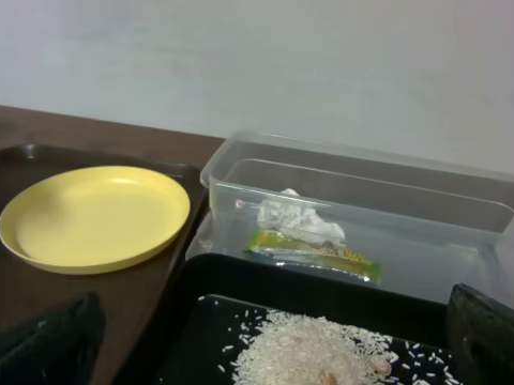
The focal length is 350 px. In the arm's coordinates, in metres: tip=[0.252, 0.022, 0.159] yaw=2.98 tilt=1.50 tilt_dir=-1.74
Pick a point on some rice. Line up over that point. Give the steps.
Rice: at (314, 348)
Where the gripper would land: below the image
Offset right in the image ≈ 0.049 m
Offset up in the image ≈ 0.113 m
Image right, in the arm's axes = (cos(yaw), sin(yaw)) = (cos(2.98), sin(2.98)) = (-0.987, 0.161)
Image up, in the arm's axes = (-sin(yaw), cos(yaw)) = (-0.161, -0.987)
Move = offset right × image right + offset up × image up = 0.049 × (-0.987, 0.161) + 0.113 × (-0.161, -0.987) = (-0.067, -0.104) m
New position = tip + move = (0.252, 0.022) + (-0.067, -0.104) = (0.185, -0.082) m
Length of the move = √((-0.067)² + (-0.104)²) = 0.124 m
Lined up before the move (within 0.02 m)? 0.124 ≥ 0.02, so no
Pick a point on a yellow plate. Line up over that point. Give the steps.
Yellow plate: at (94, 217)
Where the gripper would land: below the image
Offset right in the image ≈ -0.181 m
Offset up in the image ≈ 0.250 m
Image right, in the arm's axes = (cos(yaw), sin(yaw)) = (cos(2.98), sin(2.98)) = (-0.987, 0.161)
Image up, in the arm's axes = (-sin(yaw), cos(yaw)) = (-0.161, -0.987)
Move = offset right × image right + offset up × image up = -0.181 × (-0.987, 0.161) + 0.250 × (-0.161, -0.987) = (0.138, -0.276) m
New position = tip + move = (0.252, 0.022) + (0.138, -0.276) = (0.390, -0.254) m
Length of the move = √(0.138² + (-0.276)²) = 0.309 m
Lined up before the move (within 0.02 m)? 0.309 ≥ 0.02, so no
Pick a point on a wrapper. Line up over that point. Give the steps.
Wrapper: at (319, 253)
Where the gripper would land: below the image
Offset right in the image ≈ 0.060 m
Offset up in the image ≈ 0.201 m
Image right, in the arm's axes = (cos(yaw), sin(yaw)) = (cos(2.98), sin(2.98)) = (-0.987, 0.161)
Image up, in the arm's axes = (-sin(yaw), cos(yaw)) = (-0.161, -0.987)
Move = offset right × image right + offset up × image up = 0.060 × (-0.987, 0.161) + 0.201 × (-0.161, -0.987) = (-0.092, -0.189) m
New position = tip + move = (0.252, 0.022) + (-0.092, -0.189) = (0.160, -0.167) m
Length of the move = √((-0.092)² + (-0.189)²) = 0.210 m
Lined up before the move (within 0.02 m)? 0.210 ≥ 0.02, so no
